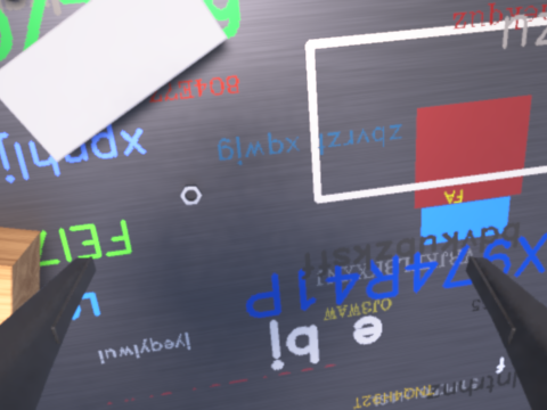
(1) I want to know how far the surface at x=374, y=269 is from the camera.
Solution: 11.1 in.
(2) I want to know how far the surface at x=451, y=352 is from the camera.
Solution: 12.4 in.
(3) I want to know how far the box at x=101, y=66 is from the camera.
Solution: 7.9 in.
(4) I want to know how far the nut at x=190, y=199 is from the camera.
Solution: 9.7 in.
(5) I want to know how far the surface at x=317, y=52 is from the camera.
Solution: 9.2 in.
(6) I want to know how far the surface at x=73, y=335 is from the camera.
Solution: 10.5 in.
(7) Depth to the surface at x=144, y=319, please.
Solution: 10.6 in.
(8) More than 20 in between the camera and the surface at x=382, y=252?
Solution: No.
